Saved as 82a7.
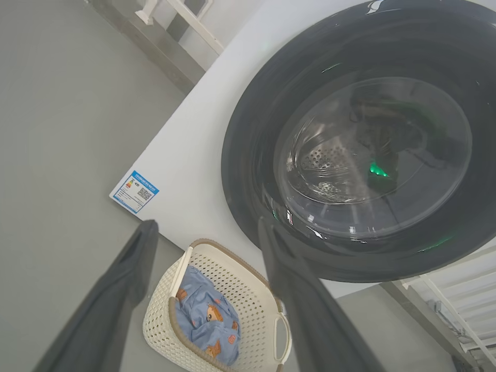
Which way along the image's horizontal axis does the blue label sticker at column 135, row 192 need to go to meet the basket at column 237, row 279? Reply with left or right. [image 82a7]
right

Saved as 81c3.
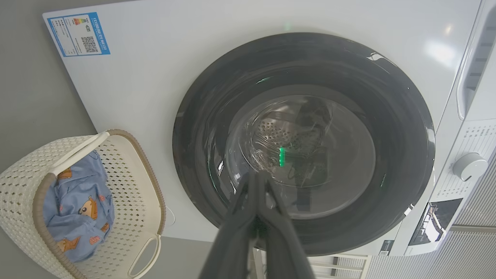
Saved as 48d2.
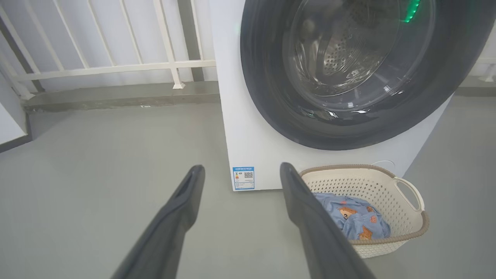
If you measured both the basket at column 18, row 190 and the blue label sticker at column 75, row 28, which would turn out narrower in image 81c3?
the blue label sticker

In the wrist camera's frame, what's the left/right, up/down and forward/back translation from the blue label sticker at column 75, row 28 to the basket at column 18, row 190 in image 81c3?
left: 24 millimeters, down: 244 millimeters and back: 68 millimeters

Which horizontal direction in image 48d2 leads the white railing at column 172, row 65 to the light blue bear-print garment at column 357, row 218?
right

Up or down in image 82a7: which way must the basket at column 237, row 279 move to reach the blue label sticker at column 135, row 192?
up

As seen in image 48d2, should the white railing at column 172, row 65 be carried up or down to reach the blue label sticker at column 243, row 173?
down

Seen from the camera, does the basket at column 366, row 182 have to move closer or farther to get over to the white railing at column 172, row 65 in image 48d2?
farther

